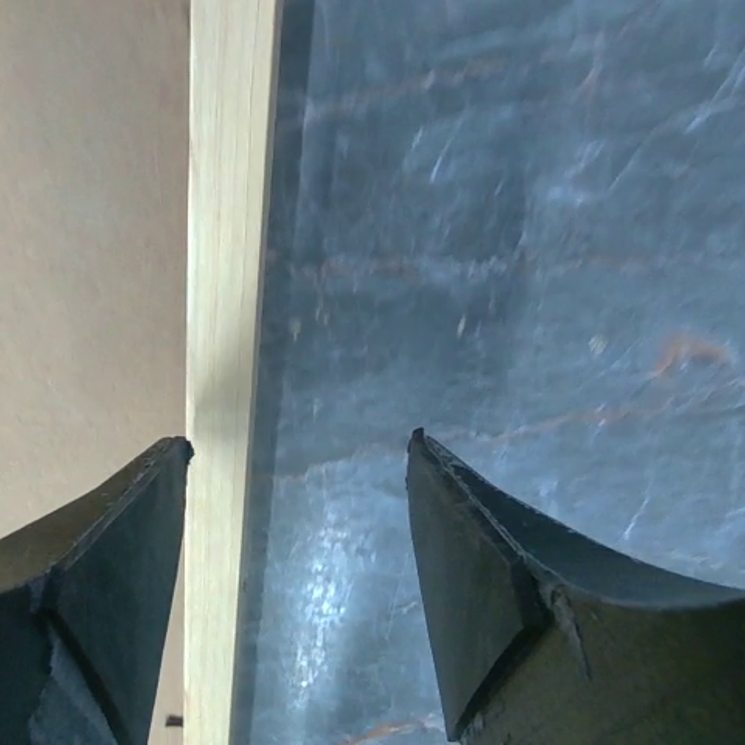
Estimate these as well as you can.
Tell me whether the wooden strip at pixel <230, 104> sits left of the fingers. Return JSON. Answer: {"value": true}
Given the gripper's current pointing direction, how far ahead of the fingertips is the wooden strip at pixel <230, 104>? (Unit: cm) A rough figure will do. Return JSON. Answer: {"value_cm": 4}
